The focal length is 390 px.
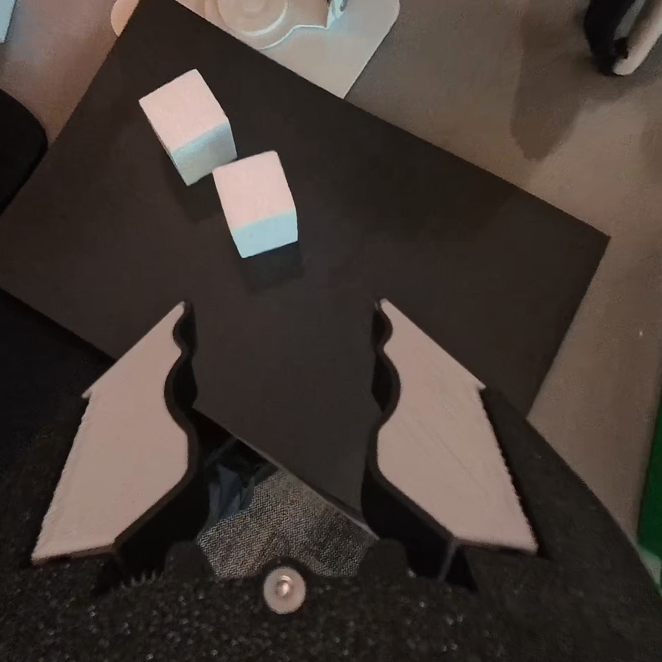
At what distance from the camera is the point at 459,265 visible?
322mm

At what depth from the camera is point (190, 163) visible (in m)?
0.291

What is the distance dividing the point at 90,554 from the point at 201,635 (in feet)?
0.077

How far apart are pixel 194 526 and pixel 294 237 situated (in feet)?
0.848

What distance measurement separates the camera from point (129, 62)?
322 mm

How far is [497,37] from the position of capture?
36.5 centimetres

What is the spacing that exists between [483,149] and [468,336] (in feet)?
0.539

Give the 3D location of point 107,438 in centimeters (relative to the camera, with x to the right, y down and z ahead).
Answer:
(-4.6, 2.2, 7.3)

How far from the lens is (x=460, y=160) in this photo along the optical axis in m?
0.340

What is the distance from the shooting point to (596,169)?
354mm

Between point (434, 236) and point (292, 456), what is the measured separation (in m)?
0.206

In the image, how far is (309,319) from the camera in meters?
0.302

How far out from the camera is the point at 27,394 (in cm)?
22.1

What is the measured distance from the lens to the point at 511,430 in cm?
8.6

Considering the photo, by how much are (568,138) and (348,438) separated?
0.312 metres

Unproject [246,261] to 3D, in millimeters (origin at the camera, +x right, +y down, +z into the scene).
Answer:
(-70, -55, 306)

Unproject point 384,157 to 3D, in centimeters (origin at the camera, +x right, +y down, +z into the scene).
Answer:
(4.2, -14.5, 33.4)

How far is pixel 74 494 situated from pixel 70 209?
12.74 inches
